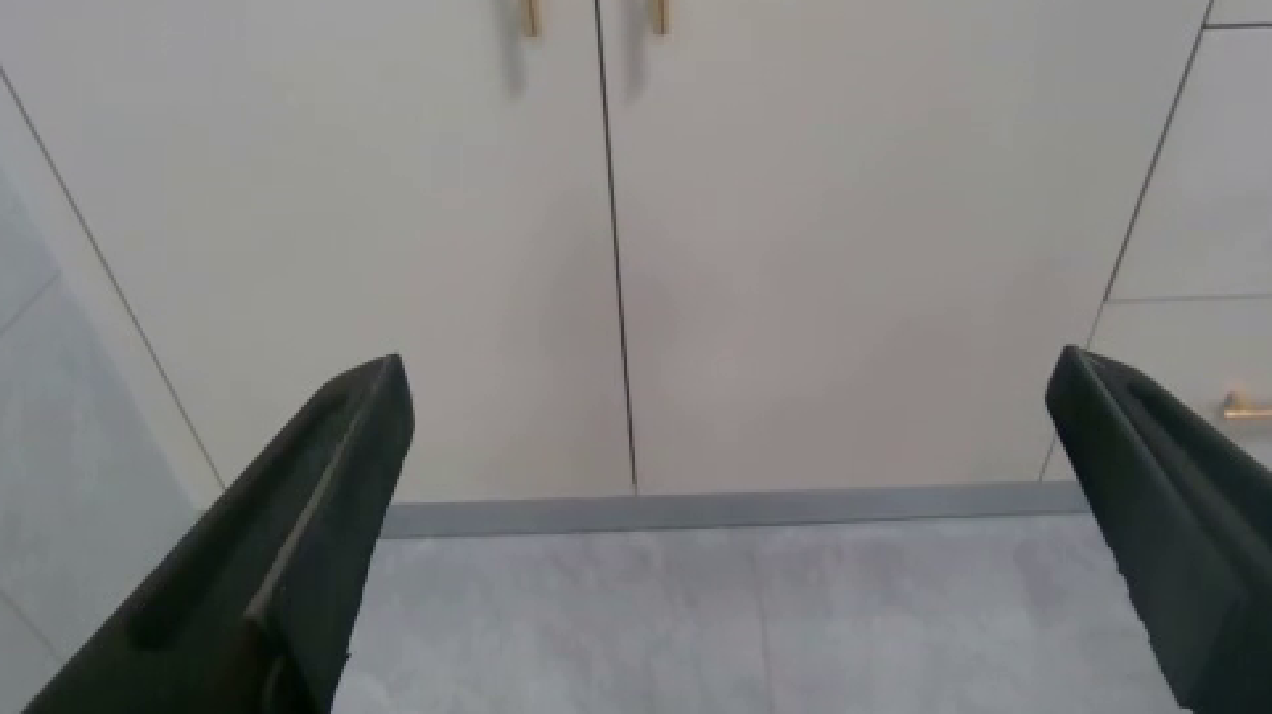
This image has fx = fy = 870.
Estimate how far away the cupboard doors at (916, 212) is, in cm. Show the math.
Real size ≈ 39.1 cm
Endpoints: (620, 212), (1130, 212)
Size in pixels = 1130 - 620 = 510 px
Depth = focal length · real size / size in pixels = 870 · 39.1 / 510 = 66.7 cm
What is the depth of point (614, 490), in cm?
85.6
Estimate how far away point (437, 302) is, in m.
0.691
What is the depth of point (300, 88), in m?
0.567
